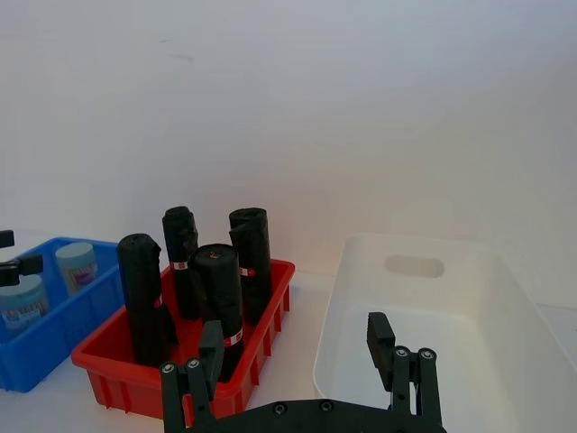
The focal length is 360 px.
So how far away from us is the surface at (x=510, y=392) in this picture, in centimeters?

35.8

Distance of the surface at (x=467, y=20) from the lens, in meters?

0.430

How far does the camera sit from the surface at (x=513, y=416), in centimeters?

34.4

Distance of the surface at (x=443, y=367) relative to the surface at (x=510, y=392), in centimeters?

7.1

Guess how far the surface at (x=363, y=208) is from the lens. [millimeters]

554

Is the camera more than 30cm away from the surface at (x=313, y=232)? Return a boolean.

true

